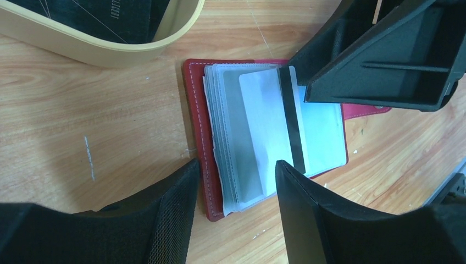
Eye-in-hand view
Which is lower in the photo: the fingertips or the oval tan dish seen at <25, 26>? The fingertips.
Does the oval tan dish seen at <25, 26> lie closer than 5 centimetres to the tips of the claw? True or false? False.
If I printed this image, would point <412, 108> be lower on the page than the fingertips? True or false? False.
